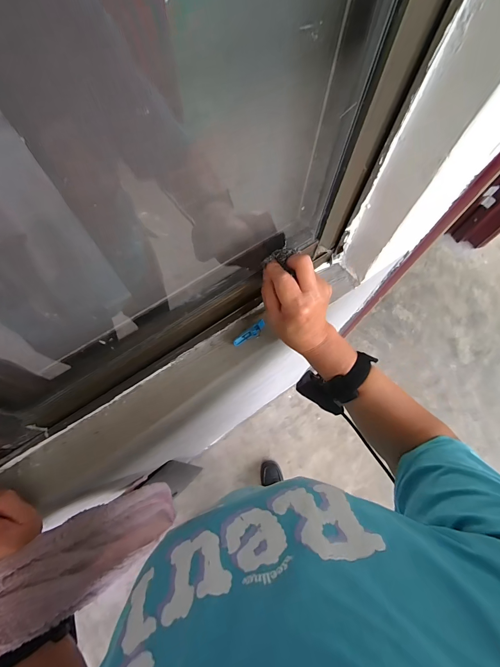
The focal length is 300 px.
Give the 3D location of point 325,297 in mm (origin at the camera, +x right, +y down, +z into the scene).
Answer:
(85, -40, 342)

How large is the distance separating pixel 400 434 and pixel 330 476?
106.2cm

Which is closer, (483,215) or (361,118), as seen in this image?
(361,118)

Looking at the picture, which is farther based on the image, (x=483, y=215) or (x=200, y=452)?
(x=483, y=215)

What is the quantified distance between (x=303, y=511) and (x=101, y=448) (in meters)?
0.269

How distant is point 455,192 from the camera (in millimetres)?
392

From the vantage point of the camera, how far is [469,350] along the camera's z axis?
1603 millimetres

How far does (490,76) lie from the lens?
21.5cm

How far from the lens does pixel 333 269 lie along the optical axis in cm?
47.9

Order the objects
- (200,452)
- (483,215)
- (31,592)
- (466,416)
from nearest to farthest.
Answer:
(31,592), (200,452), (466,416), (483,215)

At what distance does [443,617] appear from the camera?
15.8 cm

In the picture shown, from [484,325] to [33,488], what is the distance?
204.5cm

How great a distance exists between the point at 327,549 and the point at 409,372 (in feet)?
5.177

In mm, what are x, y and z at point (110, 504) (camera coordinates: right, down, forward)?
(-231, 283, 501)

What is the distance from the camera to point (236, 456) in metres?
1.317

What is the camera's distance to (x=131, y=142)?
472mm

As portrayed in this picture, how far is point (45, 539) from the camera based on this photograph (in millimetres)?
349

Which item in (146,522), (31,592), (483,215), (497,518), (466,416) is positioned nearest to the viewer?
(497,518)

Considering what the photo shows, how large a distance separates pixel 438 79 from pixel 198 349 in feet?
1.192

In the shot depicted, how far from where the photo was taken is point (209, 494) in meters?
1.268

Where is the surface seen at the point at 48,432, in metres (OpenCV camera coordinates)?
(-0.227, 0.111, 0.340)

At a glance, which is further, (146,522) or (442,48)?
(146,522)

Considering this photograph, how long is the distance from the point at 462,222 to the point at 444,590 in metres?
2.148
